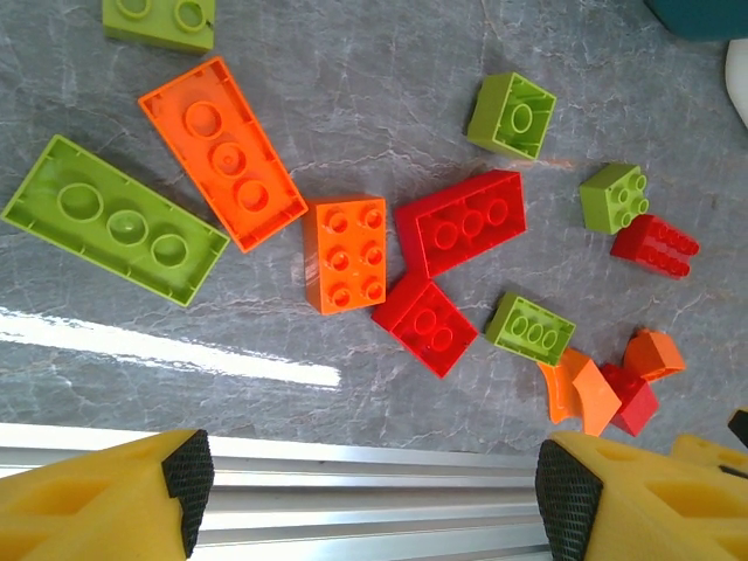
Suppose the camera faces due south. Is the red oblong brick at (x=458, y=222) on the west or east side of the orange six-stud brick at (x=345, y=255)?
West
If image x increased to the left instead, would the x of the orange six-stud brick at (x=345, y=255) minus the x of the red oblong brick at (x=458, y=222) be negative or positive?
Positive
If a curtain were drawn across the photo starting from the right edge, would the long green plate at (x=112, y=219) be hidden before the centre is?
No
